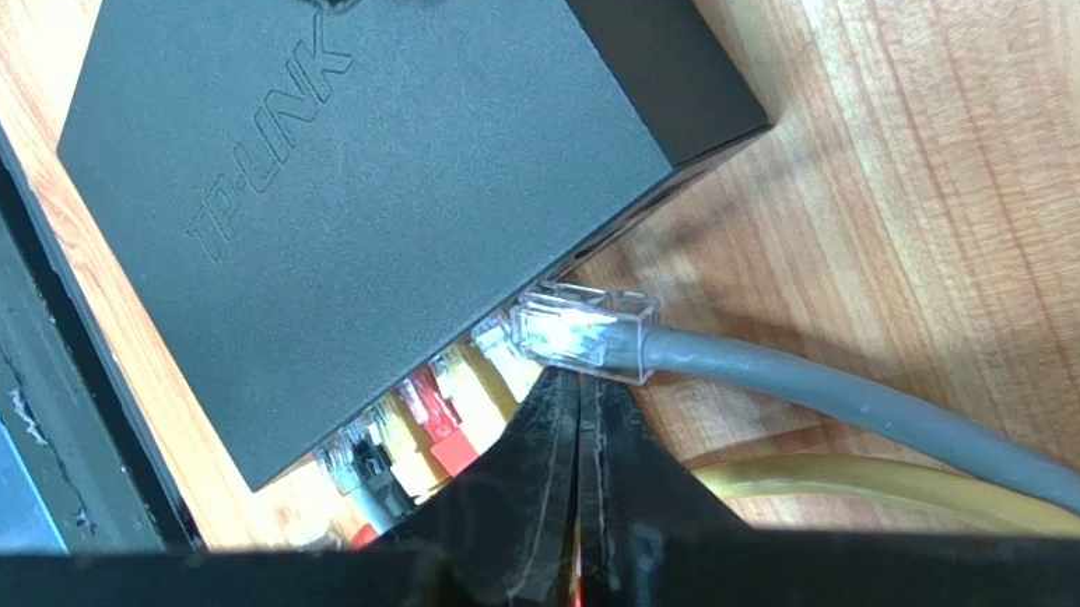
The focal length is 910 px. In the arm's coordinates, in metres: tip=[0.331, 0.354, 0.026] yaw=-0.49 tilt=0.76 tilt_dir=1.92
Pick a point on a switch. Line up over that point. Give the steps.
Switch: pixel (370, 160)
Where the gripper would land: (620, 355)
Error right in the image: about -0.030 m
Error up in the image: about 0.037 m
Image right, in the arm's axes = (cos(yaw), sin(yaw)) = (cos(-0.49), sin(-0.49)) = (0.882, -0.471)
Image up, in the arm's axes = (-sin(yaw), cos(yaw)) = (0.471, 0.882)
Move = error right * image right + error up * image up = -0.030 * (0.882, -0.471) + 0.037 * (0.471, 0.882) = (-0.009, 0.047) m
Goal = tip + move = (0.331, 0.354) + (-0.009, 0.047) = (0.322, 0.401) m
Distance to move = sqrt((-0.009)^2 + 0.047^2) = 0.048 m
Already lined up (within 0.02 m)? 0.048 >= 0.02, so no
